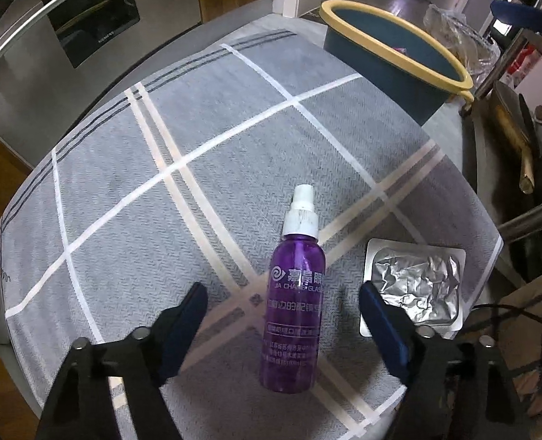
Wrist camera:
Q1. How far into the scene is the purple bottle at (293, 307), counting from the camera?
A) 0.114 meters B) 0.241 meters
A1. A

Q2. Range to the rug at (208, 137)?
A) 0.182 meters B) 0.102 meters C) 0.322 meters
A2. A

Q3. checking depth order, the spot at pixel (422, 166) or the spot at pixel (372, 371) nearer the camera?
A) the spot at pixel (422, 166) B) the spot at pixel (372, 371)
A3. B

Q4. checking depth order, the spot at pixel (265, 297) or the spot at pixel (192, 114) nearer the camera?
A) the spot at pixel (192, 114) B) the spot at pixel (265, 297)
A4. B

Q5. In this photo, does the spot at pixel (336, 322) lie less than 0.2 meters from the point the shot was taken from?
A) Yes B) No
A5. A

Q6. Tell me the distance from the viewpoint to the spot at pixel (253, 355).
A) 0.066 meters B) 0.256 meters C) 0.130 meters
A6. C

Q7. How far away does the spot at pixel (136, 307) sit from the point where this was shot?
A) 0.031 meters B) 0.136 meters C) 0.285 meters D) 0.065 meters
A7. B

